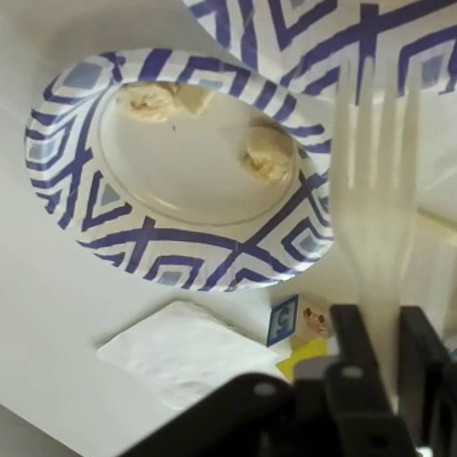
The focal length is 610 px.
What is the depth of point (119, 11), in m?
0.25
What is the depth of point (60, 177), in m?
0.30
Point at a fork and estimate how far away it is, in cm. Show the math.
Location: (372, 165)
Opposite edges: (334, 231), (412, 234)
Span in the image = √((412 − 334)² + (234 − 231)²) = 78 px
Physical span ≈ 2.3 cm
Distance from the camera = focal length × physical span ÷ span in the image = 610 × 2.3 ÷ 78 = 18.0 cm
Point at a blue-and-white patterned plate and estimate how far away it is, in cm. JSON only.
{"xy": [246, 254], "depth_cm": 33.6}
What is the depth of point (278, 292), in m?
0.40
